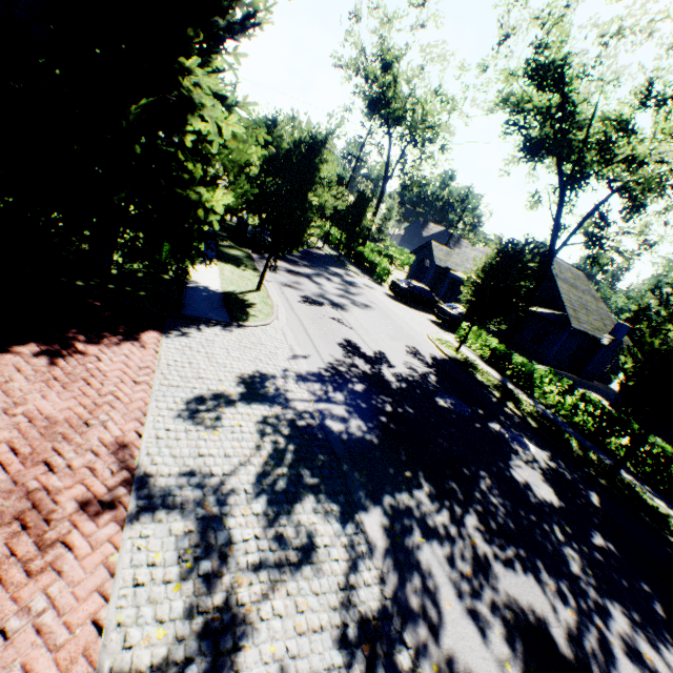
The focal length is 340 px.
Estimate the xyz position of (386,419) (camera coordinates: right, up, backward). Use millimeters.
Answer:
(1269, -2097, -8547)

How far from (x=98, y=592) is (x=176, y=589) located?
0.70 meters

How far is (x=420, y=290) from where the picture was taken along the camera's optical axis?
83.5ft

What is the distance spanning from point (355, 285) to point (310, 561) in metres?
20.7

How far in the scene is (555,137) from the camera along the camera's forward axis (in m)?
16.2

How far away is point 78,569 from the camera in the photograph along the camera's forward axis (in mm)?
3354

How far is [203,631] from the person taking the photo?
130 inches

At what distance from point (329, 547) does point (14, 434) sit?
4.27m

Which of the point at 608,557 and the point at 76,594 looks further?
the point at 608,557

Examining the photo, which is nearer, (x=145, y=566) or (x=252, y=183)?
(x=145, y=566)

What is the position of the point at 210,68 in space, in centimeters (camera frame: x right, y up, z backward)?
(-287, 612, -769)

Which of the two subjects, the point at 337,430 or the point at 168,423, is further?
the point at 337,430

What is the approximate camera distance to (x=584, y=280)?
1153 inches

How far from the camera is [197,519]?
427cm

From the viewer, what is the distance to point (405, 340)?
1616 centimetres

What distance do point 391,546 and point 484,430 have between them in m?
6.48

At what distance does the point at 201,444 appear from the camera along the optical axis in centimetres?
538

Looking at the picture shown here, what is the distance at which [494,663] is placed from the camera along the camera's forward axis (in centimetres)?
418

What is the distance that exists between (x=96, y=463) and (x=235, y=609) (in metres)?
2.54

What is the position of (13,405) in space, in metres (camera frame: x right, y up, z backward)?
(-4.32, -0.92, -4.50)

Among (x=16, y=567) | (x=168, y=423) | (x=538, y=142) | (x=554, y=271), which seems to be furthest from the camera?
(x=554, y=271)

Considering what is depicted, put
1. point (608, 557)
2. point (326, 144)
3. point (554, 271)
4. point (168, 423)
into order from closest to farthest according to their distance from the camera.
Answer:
point (168, 423) < point (608, 557) < point (326, 144) < point (554, 271)

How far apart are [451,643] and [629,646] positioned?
3.47 meters
